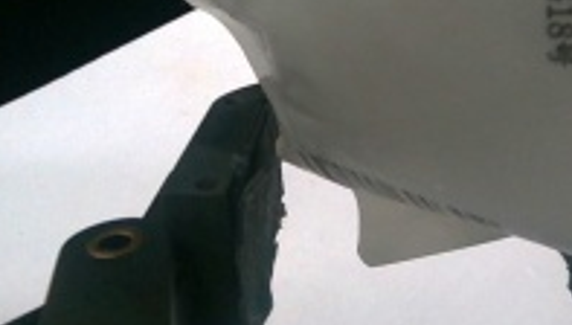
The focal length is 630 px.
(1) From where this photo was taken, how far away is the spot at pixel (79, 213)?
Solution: Around 29.0 cm.
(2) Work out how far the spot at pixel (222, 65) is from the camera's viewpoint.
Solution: Around 39.0 cm.
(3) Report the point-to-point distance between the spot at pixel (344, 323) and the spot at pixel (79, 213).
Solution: Around 13.8 cm.
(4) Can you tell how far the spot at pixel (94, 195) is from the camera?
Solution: Around 29.9 cm.
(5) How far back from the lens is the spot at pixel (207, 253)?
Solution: Around 7.8 cm.
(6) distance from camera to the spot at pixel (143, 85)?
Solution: Around 38.7 cm.
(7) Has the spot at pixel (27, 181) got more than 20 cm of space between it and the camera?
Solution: Yep.
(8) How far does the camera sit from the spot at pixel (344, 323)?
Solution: Around 20.9 cm.
